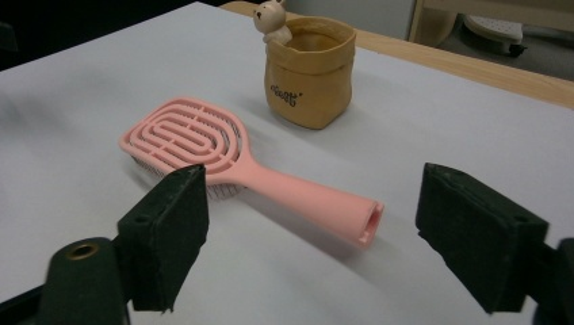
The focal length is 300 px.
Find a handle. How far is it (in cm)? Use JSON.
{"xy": [347, 213], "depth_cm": 16.9}
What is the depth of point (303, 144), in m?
0.265
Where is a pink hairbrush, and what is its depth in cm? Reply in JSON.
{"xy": [190, 133], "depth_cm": 23.3}
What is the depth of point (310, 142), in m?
0.265
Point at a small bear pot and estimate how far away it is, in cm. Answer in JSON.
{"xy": [309, 64], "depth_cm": 22.9}
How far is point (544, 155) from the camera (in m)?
0.233
